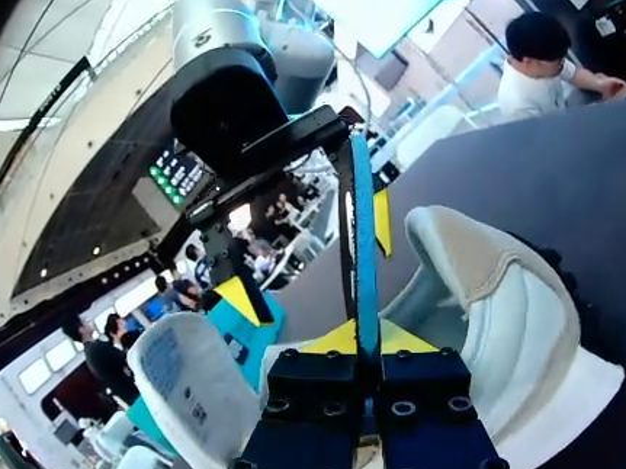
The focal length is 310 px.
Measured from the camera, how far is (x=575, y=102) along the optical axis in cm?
88.4

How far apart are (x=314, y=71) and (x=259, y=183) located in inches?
7.69

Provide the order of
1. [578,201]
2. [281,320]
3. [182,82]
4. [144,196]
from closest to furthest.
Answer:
1. [182,82]
2. [578,201]
3. [281,320]
4. [144,196]

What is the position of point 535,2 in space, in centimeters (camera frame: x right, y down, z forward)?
(109.1, -119.4, 91.8)

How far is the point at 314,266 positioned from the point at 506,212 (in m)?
0.710

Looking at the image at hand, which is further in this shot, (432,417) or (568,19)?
(568,19)

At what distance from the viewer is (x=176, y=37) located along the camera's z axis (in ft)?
0.804

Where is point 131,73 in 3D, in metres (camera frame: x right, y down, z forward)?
(-3.766, -2.954, 4.687)

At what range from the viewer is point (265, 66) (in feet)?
0.771

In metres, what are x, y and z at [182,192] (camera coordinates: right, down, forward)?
(-3.150, -0.915, 6.833)

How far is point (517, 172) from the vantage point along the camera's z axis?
0.310 m

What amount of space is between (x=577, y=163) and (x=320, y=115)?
25.0cm

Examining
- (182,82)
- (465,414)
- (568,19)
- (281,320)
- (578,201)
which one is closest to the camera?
(465,414)

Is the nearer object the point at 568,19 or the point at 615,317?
the point at 615,317

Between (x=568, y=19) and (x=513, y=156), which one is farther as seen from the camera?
(x=568, y=19)

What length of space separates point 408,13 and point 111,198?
7534mm

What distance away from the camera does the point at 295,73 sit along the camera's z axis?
32.1 centimetres

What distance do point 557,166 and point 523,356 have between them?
269 mm

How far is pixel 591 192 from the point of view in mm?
171

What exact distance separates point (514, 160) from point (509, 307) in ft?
1.151

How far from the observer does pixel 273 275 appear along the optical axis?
2.171m

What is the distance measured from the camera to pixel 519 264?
85mm

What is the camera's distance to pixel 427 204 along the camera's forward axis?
1.689 ft
